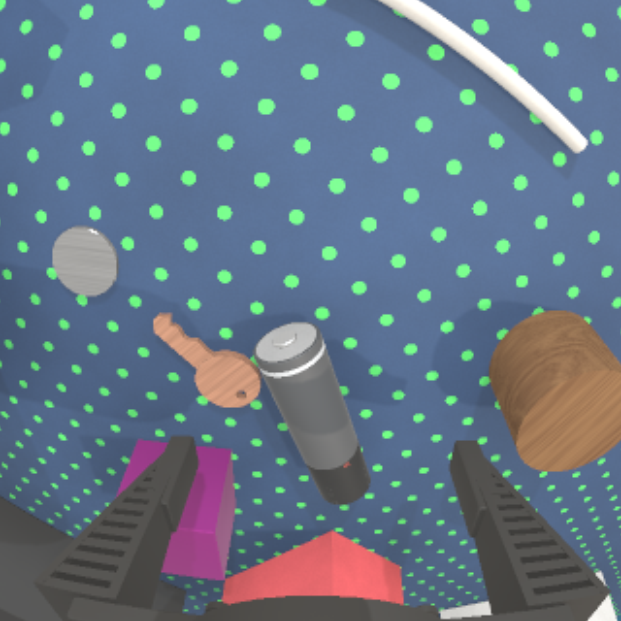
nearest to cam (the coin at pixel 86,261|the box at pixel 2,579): the coin
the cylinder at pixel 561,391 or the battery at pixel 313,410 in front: the cylinder
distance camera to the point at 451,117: 10.5cm
